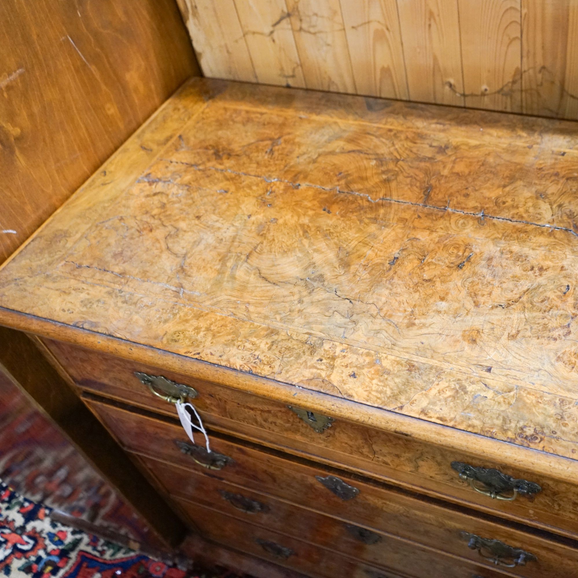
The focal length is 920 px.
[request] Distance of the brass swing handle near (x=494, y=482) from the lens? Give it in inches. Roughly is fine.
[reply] Relative to the camera, the brass swing handle near (x=494, y=482) sits at a depth of 40in.
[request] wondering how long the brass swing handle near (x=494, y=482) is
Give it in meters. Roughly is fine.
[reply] The estimated length of the brass swing handle near (x=494, y=482) is 0.10m.
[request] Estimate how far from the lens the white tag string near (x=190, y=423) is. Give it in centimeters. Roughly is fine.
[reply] The distance between the lens and the white tag string near (x=190, y=423) is 116cm.
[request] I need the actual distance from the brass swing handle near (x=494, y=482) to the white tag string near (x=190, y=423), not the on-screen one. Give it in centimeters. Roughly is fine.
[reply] The distance of the brass swing handle near (x=494, y=482) from the white tag string near (x=190, y=423) is about 40cm.
